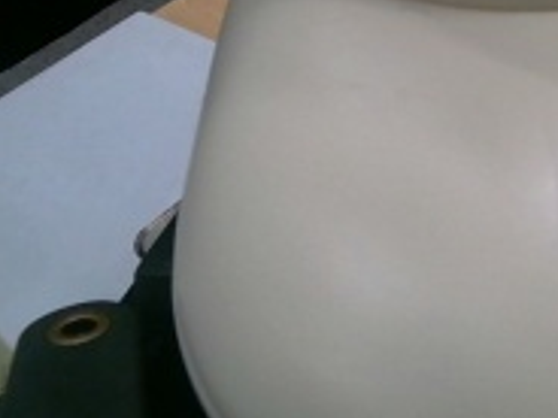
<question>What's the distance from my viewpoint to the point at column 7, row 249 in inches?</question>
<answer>16.9 in.</answer>
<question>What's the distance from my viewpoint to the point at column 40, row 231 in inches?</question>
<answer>17.1 in.</answer>
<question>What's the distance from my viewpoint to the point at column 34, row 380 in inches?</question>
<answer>3.0 in.</answer>
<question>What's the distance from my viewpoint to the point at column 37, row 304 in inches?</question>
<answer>15.7 in.</answer>
